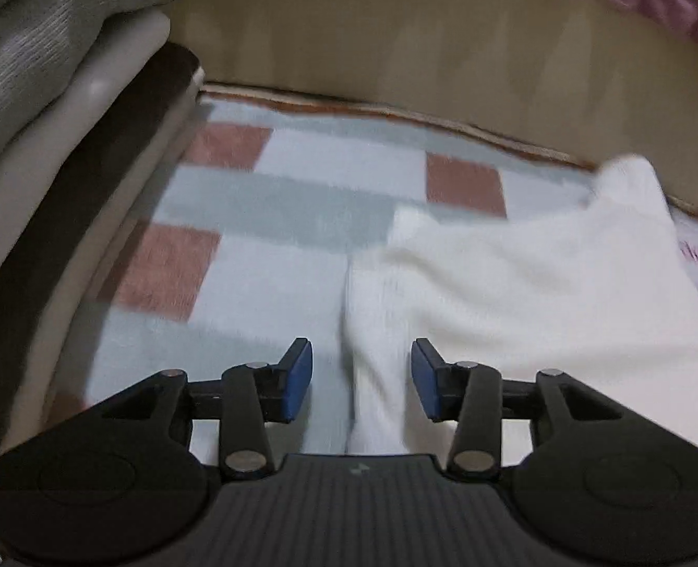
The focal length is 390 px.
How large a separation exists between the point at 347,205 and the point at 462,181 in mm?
109

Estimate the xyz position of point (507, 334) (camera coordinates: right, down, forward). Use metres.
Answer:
(0.079, 0.026, 0.182)

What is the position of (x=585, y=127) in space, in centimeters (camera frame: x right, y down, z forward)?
(27.1, -17.7, 36.0)

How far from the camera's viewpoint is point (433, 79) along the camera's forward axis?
1.185 ft

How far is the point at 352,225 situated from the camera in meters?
0.253

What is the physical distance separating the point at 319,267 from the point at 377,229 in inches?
2.08

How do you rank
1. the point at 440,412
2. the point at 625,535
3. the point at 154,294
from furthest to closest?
1. the point at 154,294
2. the point at 440,412
3. the point at 625,535

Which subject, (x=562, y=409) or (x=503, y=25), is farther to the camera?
(x=503, y=25)

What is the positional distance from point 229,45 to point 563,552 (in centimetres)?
46.2

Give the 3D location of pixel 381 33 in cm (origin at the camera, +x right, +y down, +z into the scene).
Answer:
(3.2, -24.9, 32.9)

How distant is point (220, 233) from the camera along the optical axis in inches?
9.06

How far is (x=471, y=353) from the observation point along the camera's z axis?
0.180m

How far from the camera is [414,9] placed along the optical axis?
30.2cm

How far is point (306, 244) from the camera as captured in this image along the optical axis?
0.237m

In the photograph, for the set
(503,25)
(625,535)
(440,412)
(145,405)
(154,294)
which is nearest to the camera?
(625,535)

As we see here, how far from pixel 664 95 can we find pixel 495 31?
0.220m

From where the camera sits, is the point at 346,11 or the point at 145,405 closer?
the point at 145,405

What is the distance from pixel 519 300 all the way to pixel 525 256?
0.030 metres

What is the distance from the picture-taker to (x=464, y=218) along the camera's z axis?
0.912 ft

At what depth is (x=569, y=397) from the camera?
8.3 centimetres

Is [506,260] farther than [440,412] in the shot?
Yes

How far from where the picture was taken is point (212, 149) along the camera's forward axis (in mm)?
275

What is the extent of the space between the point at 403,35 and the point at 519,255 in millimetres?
263
